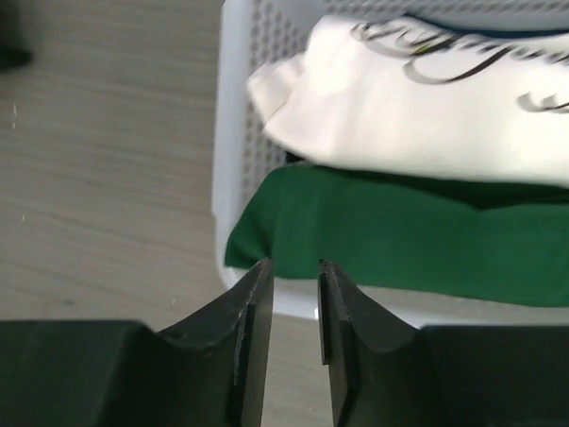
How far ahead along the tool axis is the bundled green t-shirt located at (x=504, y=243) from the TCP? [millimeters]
Roughly 50 mm

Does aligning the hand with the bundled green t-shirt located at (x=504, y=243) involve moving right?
Yes

